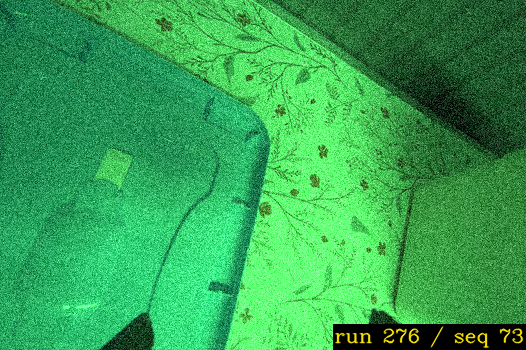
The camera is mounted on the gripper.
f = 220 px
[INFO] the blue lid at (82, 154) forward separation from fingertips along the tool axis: 4.3 inches
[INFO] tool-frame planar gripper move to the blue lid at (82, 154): left: 5.4 inches, up: 1.5 inches
